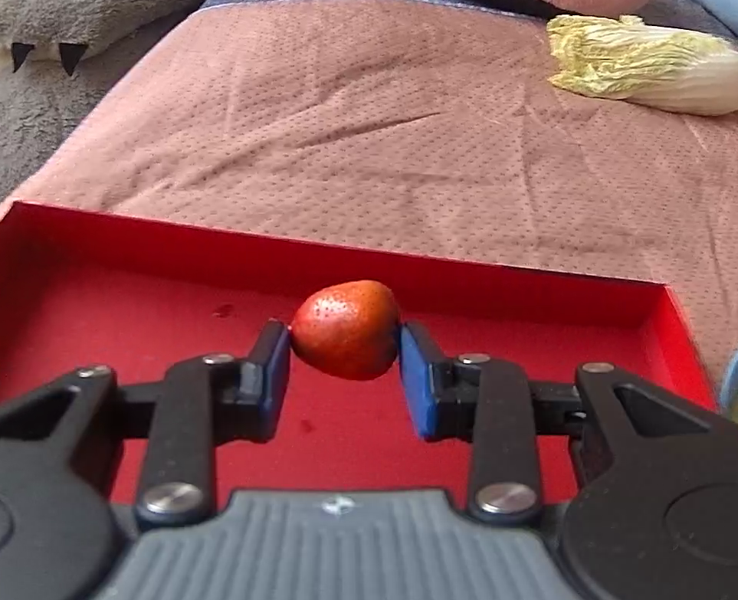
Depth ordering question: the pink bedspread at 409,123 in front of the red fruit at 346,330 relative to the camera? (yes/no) no
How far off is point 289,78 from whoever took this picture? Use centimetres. It's about 38.0 centimetres away.
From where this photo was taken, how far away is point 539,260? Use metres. Roughly 0.315 metres from the viewpoint.
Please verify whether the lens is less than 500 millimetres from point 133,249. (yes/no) yes
